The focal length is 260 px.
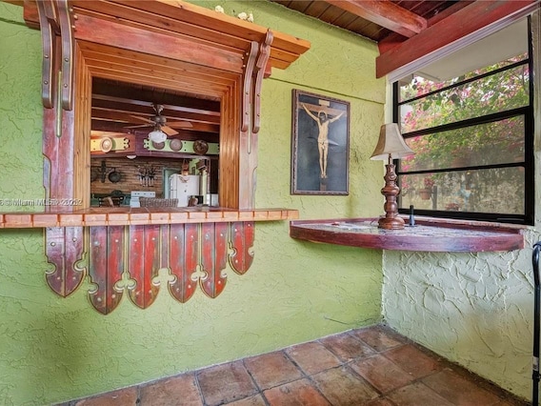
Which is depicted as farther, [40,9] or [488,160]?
[488,160]

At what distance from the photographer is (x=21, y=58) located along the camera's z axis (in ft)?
3.98

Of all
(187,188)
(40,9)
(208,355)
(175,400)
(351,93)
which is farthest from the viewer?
(187,188)

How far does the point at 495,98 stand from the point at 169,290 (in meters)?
2.31

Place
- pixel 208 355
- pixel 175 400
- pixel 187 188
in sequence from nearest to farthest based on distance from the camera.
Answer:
pixel 175 400
pixel 208 355
pixel 187 188

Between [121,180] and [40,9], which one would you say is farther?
[121,180]

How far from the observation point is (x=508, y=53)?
164cm

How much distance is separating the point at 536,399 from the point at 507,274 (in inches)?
23.4

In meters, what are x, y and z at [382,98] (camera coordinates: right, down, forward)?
(0.92, -0.86, 2.17)

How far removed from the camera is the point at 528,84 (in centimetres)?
150

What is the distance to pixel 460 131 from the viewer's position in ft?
6.08

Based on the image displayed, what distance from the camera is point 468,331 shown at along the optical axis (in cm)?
166

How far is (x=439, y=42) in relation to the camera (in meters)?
1.73

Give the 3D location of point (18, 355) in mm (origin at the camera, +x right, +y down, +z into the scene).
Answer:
(-1219, 734, 1225)

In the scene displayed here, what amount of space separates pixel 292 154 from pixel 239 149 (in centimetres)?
40

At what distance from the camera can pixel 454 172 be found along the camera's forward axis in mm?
1871

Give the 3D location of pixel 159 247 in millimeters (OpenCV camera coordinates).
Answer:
(-631, 251, 1456)

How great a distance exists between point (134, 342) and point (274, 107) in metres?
1.66

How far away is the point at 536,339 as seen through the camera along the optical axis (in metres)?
1.32

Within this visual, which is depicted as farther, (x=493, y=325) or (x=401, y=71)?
(x=401, y=71)

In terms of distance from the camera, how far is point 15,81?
47.4 inches

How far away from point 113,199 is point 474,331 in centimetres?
642

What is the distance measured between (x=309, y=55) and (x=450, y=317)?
6.66 feet
